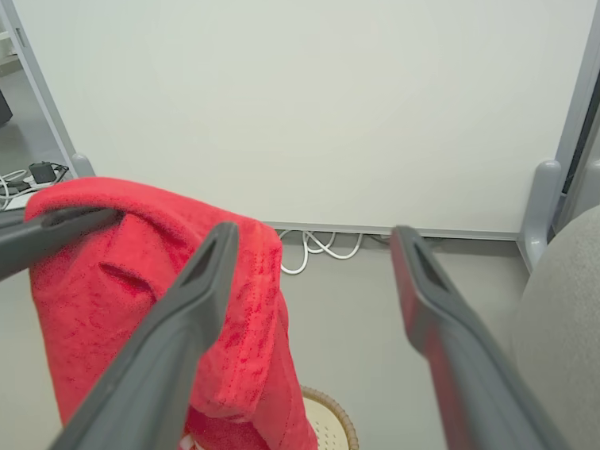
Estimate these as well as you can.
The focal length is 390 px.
How far is the spot at column 121, row 267 away from the spot at column 474, row 111 (inches)? Return JSON.
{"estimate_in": 25.2}

In terms of depth, which comes first from the camera: the spot at column 589, row 236 or the spot at column 121, row 267? Return JSON.
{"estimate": "spot at column 121, row 267"}

Tell me how far into the scene the spot at column 149, row 350 sits, measured from the camera. I need it in inches. Return JSON.
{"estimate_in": 2.8}

Estimate the distance between the camera and the spot at column 291, row 43. I need it in inches. Return JSON.
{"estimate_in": 24.8}

Need depth of the spot at column 293, row 114 from the camera. I need it in inches. Return JSON.
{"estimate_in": 27.8}

